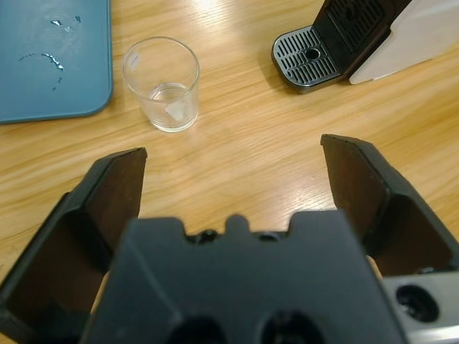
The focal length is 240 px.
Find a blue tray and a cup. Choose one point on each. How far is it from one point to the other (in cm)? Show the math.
Blue tray: pixel (41, 66), depth: about 30.1 cm
Cup: pixel (160, 67), depth: about 30.5 cm
Gap in the image plane: about 15.1 cm
Depth gap = 30.5 - 30.1 = 0.4 cm
Distance = sqrt(gap in the image plane^2 + depth gap^2) = sqrt(15.1^2 + 0.4^2) = 15.1 cm
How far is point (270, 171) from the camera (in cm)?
30.2
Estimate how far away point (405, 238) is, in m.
0.07
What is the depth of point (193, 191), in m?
0.29
